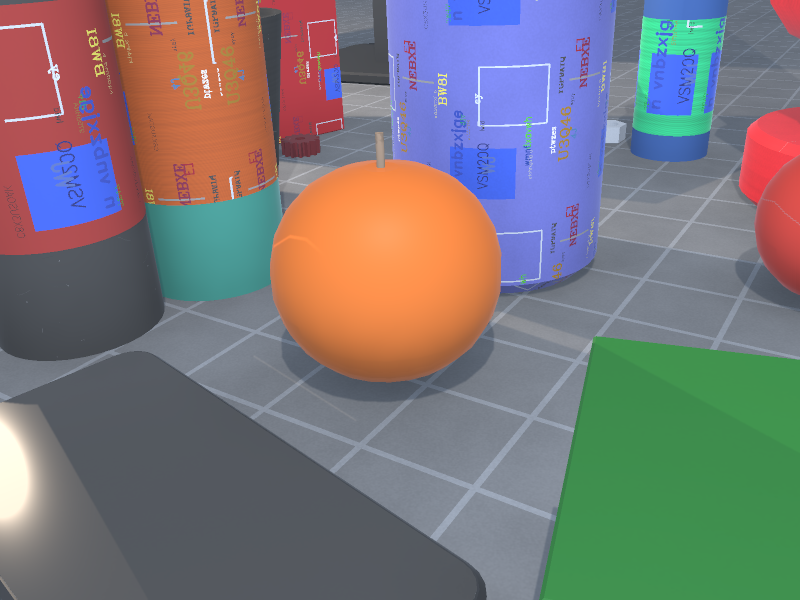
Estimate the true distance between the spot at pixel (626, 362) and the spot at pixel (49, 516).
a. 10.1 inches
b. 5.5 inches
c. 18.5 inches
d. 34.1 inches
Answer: b.
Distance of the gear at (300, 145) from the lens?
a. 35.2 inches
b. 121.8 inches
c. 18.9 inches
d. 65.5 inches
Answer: c.
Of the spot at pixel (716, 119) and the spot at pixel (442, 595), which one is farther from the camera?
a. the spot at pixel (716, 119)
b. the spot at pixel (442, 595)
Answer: a.
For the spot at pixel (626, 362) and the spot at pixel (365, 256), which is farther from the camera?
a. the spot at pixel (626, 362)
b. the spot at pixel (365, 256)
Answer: b.
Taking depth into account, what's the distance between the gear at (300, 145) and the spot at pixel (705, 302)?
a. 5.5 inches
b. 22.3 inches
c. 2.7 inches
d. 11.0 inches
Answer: d.
